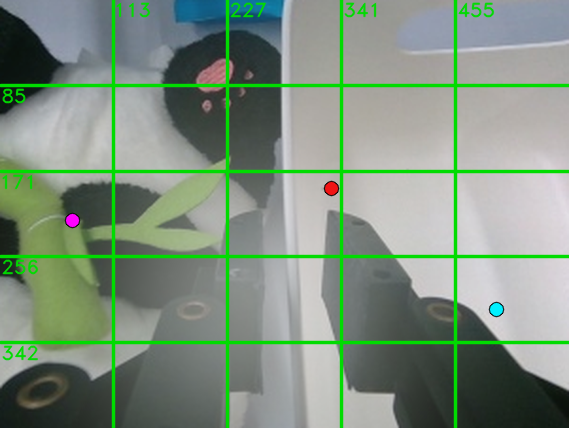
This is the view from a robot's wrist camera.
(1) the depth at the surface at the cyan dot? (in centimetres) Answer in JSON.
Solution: {"estimate_cm": 22.2}
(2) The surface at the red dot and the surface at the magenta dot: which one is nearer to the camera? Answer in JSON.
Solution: {"estimate": "surface at the magenta dot"}
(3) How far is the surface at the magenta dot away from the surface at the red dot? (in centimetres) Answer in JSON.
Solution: {"estimate_cm": 14.4}
